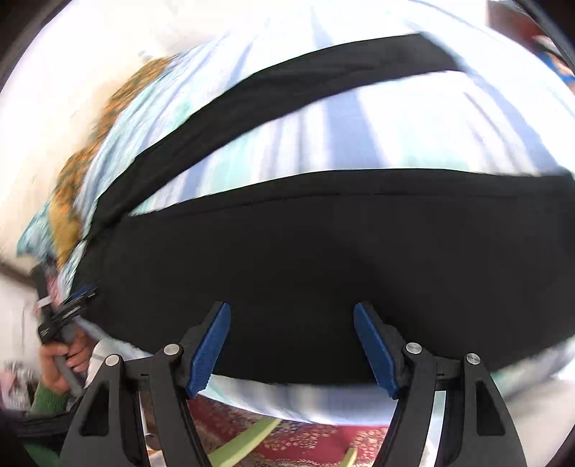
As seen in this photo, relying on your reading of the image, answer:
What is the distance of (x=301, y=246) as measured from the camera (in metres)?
0.145

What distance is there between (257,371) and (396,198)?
5.75 inches

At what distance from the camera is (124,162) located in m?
0.411

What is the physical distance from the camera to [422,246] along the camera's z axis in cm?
11.3

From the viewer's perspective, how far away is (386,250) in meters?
0.121

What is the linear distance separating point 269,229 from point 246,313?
62 millimetres

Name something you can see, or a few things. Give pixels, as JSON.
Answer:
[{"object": "red patterned rug", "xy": [306, 442]}]

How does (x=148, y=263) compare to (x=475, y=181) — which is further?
(x=148, y=263)

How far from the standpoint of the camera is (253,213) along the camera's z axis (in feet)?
0.558

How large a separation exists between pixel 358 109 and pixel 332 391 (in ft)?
0.742

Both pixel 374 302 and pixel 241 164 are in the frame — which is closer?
pixel 374 302

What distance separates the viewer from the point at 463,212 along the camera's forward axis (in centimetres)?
10.6

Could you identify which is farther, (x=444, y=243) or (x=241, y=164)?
(x=241, y=164)

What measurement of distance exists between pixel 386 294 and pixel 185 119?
42.1 centimetres

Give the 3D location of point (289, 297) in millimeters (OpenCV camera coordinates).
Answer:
(-1, 33, 138)

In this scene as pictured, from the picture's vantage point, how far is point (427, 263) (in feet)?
0.357

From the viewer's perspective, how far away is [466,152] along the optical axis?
117 millimetres

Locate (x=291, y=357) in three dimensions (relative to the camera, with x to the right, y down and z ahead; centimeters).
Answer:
(0.1, 6.9, 12.6)
